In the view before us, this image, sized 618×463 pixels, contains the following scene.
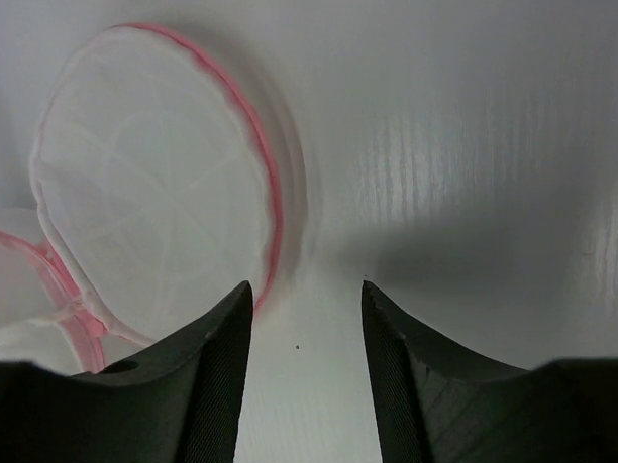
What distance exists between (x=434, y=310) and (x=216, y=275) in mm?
112

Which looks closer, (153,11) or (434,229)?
(434,229)

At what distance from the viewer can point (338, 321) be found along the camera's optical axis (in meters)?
0.167

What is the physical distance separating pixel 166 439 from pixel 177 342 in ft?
0.101

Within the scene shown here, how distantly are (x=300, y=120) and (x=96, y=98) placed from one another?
5.14 inches

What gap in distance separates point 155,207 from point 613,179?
0.664 ft

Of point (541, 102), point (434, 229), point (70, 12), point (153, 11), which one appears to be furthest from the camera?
point (70, 12)

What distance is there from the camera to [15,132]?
297 mm

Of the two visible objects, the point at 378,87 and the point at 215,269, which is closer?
the point at 378,87

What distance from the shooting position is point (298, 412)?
192mm

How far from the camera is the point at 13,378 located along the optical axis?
3.4 centimetres

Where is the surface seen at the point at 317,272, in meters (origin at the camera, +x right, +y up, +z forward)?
(0.004, -0.018, 0.167)

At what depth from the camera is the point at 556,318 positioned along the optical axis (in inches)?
4.73

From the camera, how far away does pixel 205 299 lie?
0.213m

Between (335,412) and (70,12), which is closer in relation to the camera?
(335,412)

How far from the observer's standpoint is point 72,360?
21.7 cm

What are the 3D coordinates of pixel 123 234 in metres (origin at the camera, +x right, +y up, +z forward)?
(-0.109, -0.002, 0.232)

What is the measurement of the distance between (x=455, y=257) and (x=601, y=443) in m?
0.105

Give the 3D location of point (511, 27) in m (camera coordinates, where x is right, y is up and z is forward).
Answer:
(0.057, 0.058, 0.111)

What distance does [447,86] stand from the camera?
123 millimetres

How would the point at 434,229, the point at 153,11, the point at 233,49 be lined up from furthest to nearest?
the point at 153,11 > the point at 233,49 > the point at 434,229

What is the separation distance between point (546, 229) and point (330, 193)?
75 millimetres

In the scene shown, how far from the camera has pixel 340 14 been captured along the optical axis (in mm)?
137
